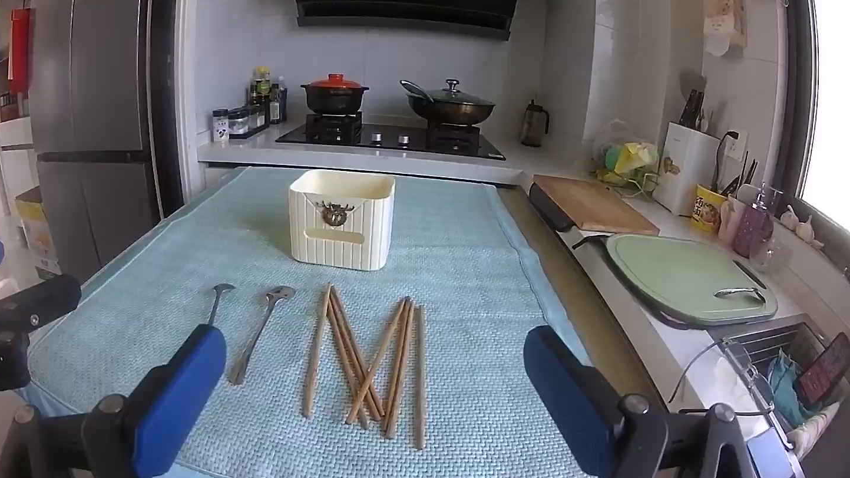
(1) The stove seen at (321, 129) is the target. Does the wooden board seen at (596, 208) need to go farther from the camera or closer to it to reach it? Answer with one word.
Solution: Farther.
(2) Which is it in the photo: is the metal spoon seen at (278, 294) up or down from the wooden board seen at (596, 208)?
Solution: Down.
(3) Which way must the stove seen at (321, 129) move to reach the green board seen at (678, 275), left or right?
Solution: Right.
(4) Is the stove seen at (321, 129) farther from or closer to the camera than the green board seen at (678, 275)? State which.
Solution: Farther.
